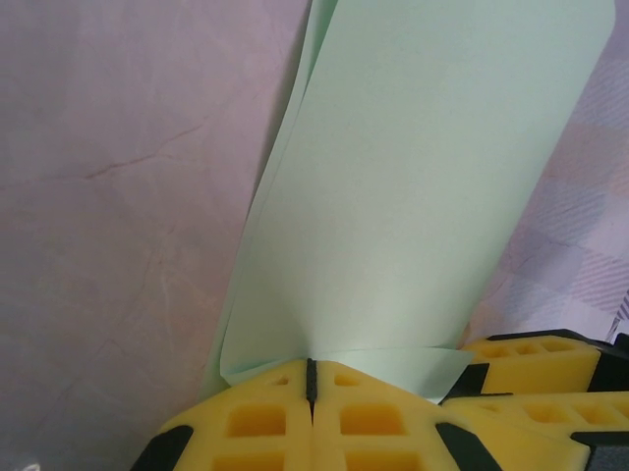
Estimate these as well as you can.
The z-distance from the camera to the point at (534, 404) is one hundred fifteen millimetres.
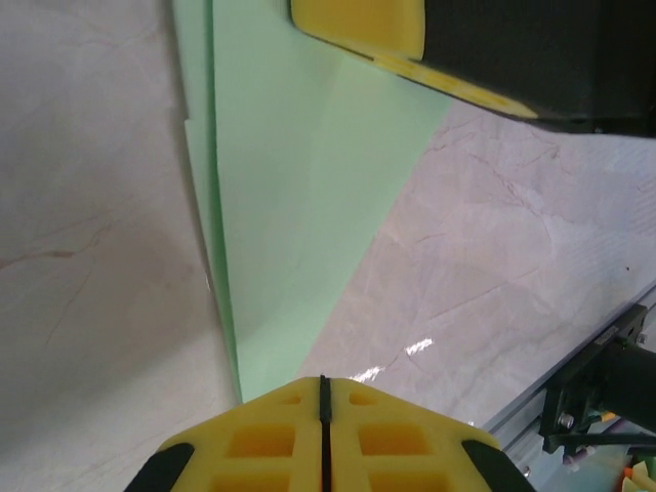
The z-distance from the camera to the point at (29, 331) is eighty-two millimetres.
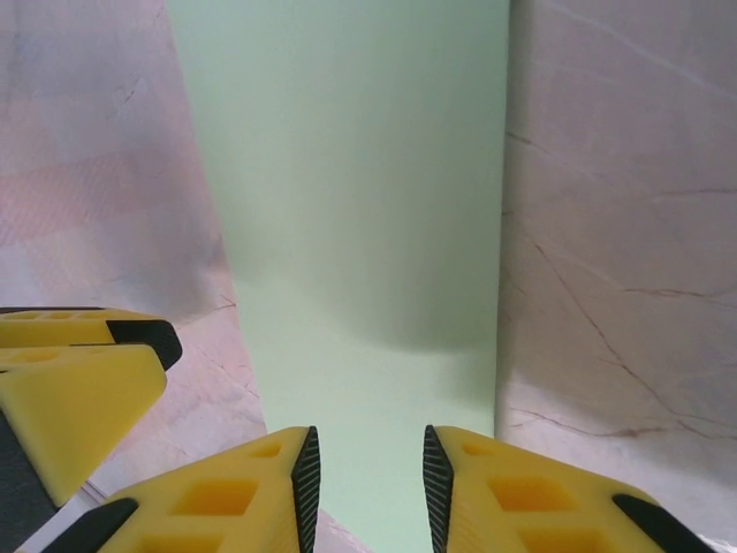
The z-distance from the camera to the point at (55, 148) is two hundred twelve millimetres.
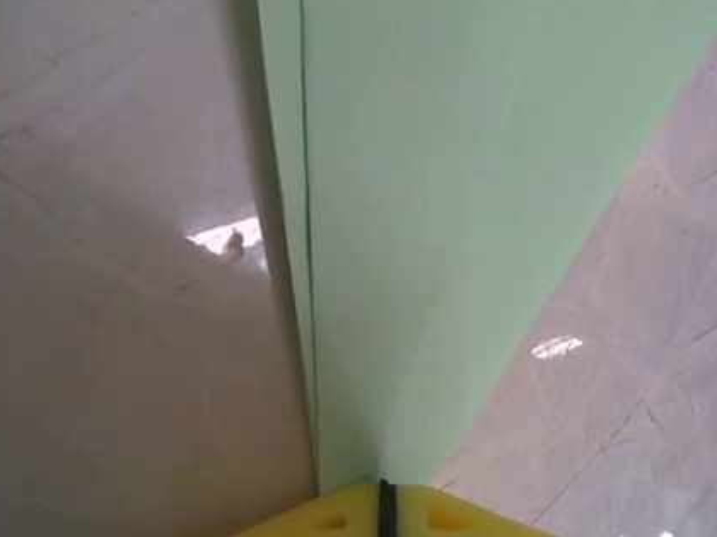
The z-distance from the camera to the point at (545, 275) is one hundred millimetres.
